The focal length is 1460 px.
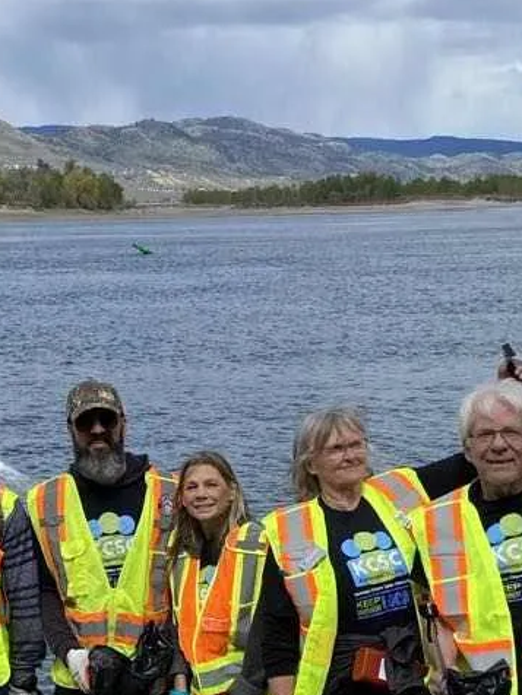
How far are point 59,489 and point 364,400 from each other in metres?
18.9

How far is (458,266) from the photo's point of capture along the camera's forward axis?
6096cm

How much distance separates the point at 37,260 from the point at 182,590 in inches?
2785

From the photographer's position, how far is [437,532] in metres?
4.74

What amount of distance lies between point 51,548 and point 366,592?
1294 mm

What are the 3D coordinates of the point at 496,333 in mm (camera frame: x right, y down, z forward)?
(5419, -299, 34227)

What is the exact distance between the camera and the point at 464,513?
473cm

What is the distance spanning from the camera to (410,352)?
3091 centimetres

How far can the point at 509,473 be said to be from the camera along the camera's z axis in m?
4.66

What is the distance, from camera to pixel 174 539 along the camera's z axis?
5.37m

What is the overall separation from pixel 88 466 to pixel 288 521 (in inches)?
36.2

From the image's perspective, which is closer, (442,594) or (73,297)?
(442,594)

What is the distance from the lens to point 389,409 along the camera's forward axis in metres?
23.2

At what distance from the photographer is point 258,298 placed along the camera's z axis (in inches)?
1864

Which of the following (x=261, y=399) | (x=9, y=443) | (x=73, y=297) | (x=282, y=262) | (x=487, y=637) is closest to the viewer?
(x=487, y=637)

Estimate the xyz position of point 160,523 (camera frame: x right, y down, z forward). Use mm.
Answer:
(-380, 663, 5485)

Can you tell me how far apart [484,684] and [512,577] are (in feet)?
1.19

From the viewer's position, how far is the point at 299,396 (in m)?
25.3

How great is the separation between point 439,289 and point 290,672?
43965 mm

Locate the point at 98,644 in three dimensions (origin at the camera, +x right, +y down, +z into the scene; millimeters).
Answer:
(-618, 1131, 5486)

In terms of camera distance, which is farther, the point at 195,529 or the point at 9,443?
the point at 9,443

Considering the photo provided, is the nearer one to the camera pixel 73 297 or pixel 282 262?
pixel 73 297

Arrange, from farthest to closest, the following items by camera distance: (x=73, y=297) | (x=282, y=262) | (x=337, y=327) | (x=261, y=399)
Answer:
(x=282, y=262), (x=73, y=297), (x=337, y=327), (x=261, y=399)
